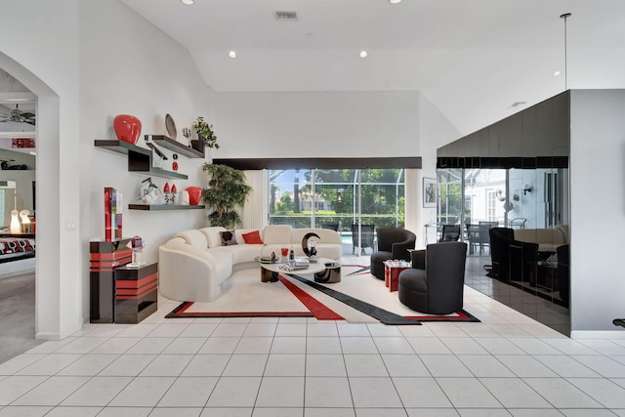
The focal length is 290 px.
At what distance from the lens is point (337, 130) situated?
7.68 metres

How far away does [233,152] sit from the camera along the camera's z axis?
25.3 feet

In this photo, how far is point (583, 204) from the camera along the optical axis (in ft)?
10.3

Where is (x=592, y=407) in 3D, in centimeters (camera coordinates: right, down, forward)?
(202, 144, 211)

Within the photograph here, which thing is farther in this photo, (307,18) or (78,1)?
(307,18)

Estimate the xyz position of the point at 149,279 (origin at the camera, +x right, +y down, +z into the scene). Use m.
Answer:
(-2.13, 0.93, 3.83)

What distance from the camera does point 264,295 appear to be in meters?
4.64

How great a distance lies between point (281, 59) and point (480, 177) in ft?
15.6

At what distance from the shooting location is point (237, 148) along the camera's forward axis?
7703mm

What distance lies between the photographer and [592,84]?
620 cm

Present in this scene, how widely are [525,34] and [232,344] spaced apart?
645cm

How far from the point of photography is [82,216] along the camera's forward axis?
3.51 metres

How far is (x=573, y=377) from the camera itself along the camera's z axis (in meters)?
2.48

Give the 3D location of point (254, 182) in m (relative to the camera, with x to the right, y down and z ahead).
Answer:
(-1.55, -0.71, 7.81)

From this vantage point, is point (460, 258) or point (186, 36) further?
point (186, 36)

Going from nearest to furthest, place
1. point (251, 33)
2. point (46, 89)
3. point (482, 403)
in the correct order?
point (482, 403)
point (46, 89)
point (251, 33)

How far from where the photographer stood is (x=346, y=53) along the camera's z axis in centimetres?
619

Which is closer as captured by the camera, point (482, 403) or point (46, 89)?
point (482, 403)

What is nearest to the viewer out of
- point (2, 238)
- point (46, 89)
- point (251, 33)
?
point (46, 89)

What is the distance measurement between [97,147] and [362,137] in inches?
227

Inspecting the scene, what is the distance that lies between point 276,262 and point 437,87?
5786 millimetres

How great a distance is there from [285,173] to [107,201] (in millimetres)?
4845

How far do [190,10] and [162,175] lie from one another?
8.43 feet
